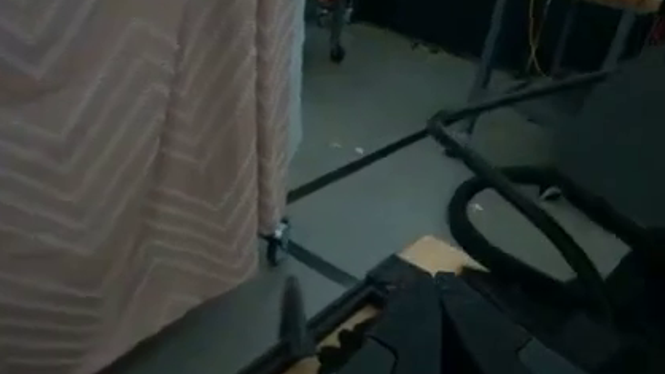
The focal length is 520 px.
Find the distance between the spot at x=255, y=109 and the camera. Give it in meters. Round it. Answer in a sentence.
That's 1.2 metres.
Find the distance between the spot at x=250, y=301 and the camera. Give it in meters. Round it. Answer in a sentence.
That's 1.5 metres.
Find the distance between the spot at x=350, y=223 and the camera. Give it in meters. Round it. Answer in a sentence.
That's 2.1 metres.
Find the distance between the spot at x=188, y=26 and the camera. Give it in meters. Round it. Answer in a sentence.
That's 1.0 metres.
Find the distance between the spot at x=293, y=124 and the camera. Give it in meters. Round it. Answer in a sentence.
That's 1.3 metres.
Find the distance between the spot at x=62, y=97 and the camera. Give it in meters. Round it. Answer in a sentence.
That's 0.9 metres.
